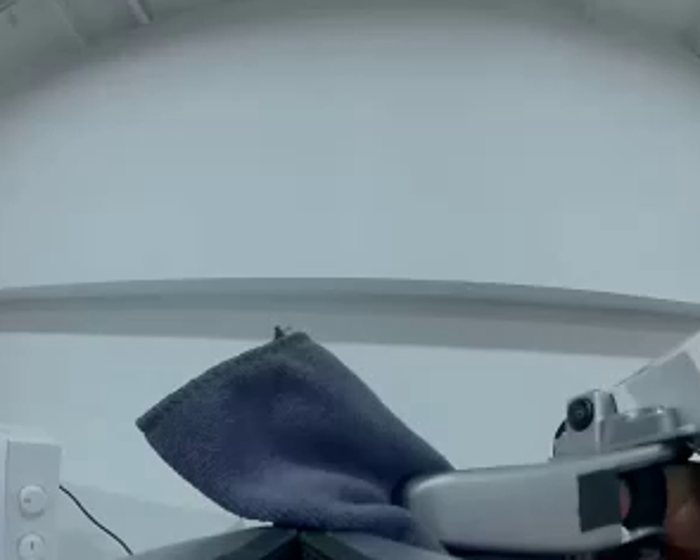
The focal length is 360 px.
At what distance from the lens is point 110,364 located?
1.10 m

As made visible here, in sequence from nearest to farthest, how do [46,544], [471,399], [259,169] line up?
1. [46,544]
2. [471,399]
3. [259,169]

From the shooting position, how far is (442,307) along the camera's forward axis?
44.83 inches

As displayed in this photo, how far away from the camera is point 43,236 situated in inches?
46.20

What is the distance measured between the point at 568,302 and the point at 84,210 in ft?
5.87

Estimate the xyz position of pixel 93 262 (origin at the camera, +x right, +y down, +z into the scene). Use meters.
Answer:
(-0.915, -0.102, 1.111)

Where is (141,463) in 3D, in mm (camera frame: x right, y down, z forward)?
(-710, 611, 975)

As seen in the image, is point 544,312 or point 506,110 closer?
point 544,312

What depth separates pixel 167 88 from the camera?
4.681ft

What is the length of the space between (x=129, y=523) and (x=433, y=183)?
141.7 centimetres

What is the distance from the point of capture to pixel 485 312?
113.2cm

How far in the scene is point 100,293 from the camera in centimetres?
115.1

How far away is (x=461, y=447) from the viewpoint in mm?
982

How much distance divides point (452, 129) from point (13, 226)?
1.85m

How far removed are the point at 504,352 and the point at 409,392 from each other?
1.082ft

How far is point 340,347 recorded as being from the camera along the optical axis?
1.10m

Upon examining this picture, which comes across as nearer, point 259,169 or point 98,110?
point 259,169

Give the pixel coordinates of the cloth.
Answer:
[293, 433]
